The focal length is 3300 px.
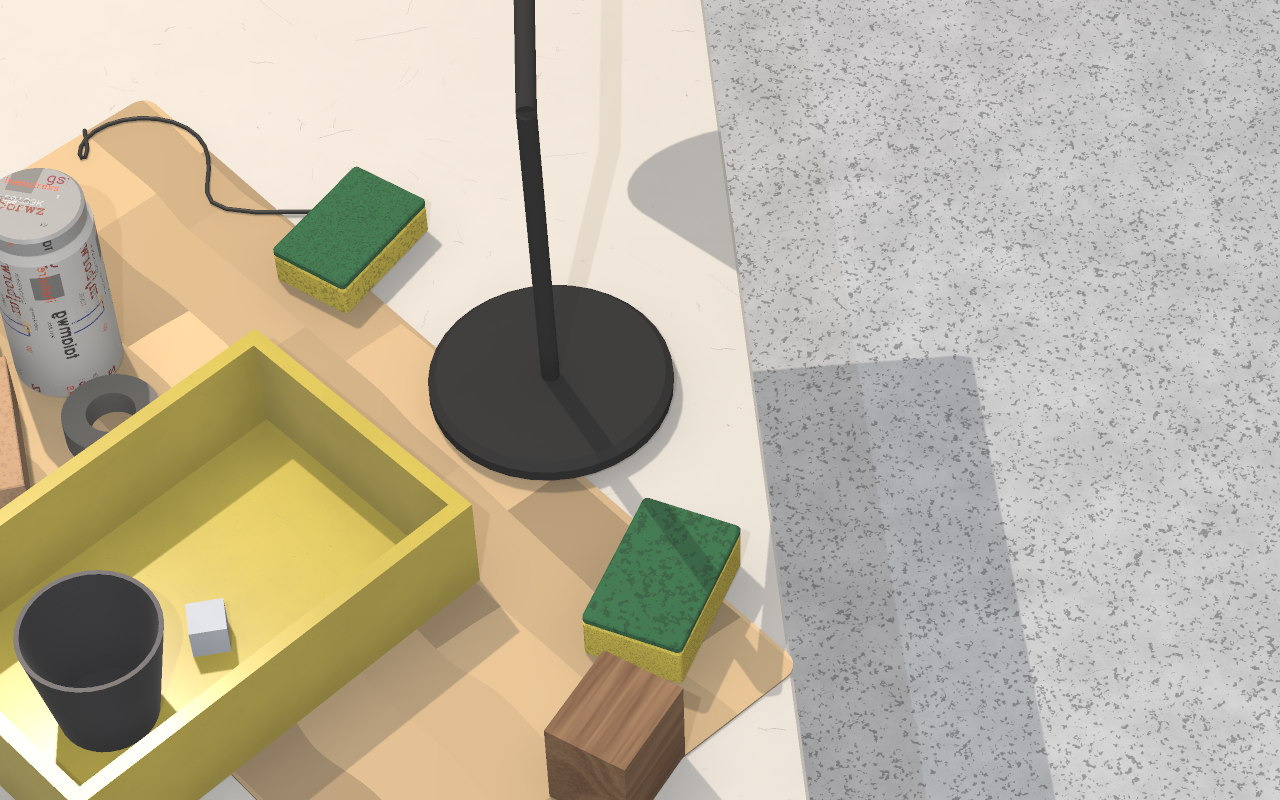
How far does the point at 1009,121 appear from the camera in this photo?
3219mm

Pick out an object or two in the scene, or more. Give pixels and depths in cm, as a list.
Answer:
- jar [54, 284]: 204.5 cm
- block [208, 627]: 197.9 cm

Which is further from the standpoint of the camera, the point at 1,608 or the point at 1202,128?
the point at 1202,128

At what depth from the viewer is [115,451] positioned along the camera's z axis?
6.607 ft

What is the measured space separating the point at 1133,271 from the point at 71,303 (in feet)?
4.306

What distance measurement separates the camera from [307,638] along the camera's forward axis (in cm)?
192.1

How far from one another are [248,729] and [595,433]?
0.303 meters

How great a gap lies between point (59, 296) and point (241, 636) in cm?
24.5

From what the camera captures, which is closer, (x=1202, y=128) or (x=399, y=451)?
(x=399, y=451)

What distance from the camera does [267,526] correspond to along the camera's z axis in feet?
6.748

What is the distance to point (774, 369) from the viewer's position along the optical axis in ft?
9.921

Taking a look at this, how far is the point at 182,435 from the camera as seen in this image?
6.744ft

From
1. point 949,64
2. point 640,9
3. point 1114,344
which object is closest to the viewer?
point 640,9

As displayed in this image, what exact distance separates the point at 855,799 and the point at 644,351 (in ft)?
2.376

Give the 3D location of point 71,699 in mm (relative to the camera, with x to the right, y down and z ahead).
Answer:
(-325, 171, 1891)

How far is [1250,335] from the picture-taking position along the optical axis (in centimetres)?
303.5

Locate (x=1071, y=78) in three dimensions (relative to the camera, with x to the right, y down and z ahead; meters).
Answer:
(0.425, -0.317, 3.254)

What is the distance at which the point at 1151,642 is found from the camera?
9.243 feet
